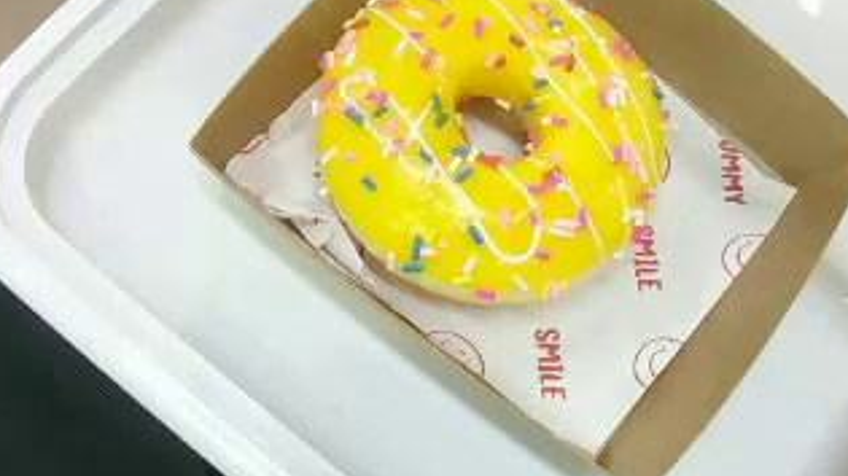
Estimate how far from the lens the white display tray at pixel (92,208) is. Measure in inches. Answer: about 9.7 in
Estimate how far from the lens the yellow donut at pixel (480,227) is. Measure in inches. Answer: about 9.2 in
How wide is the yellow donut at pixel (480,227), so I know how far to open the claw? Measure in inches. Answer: about 3.5 in
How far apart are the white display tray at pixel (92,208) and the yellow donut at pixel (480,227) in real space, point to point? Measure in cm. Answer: about 10.5 cm
